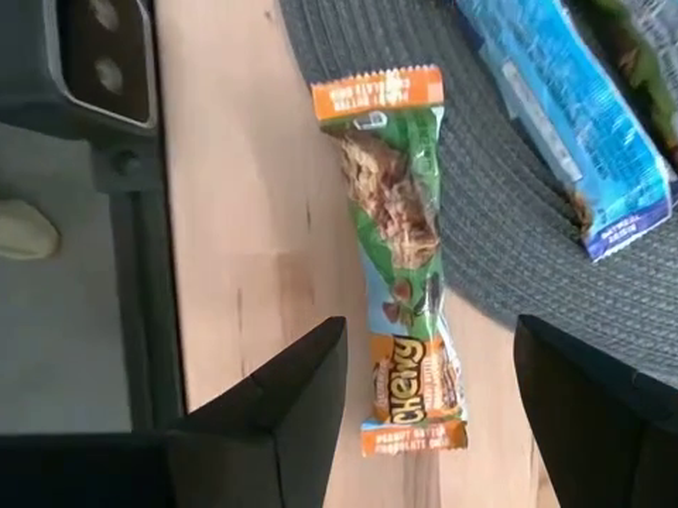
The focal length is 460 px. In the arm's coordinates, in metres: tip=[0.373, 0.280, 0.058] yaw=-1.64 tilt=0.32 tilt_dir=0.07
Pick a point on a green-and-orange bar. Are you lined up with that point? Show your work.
Green-and-orange bar: pixel (397, 268)
Going straight down, the gripper lands at: (424, 304)
Offset right in the image ≈ -0.009 m
Offset up in the image ≈ 0.012 m
Image right, in the arm's axes = (cos(yaw), sin(yaw)) = (cos(-1.64), sin(-1.64)) = (-0.069, -0.998)
Image up, in the arm's axes = (-sin(yaw), cos(yaw)) = (0.998, -0.069)
Move = offset right × image right + offset up × image up = -0.009 × (-0.069, -0.998) + 0.012 × (0.998, -0.069) = (0.013, 0.008) m
Goal = tip + move = (0.373, 0.280) + (0.013, 0.008) = (0.386, 0.288) m
Distance to move = √(0.013² + 0.008²) = 0.015 m
Lined up (within 0.02 m)? 0.015 < 0.02, so yes
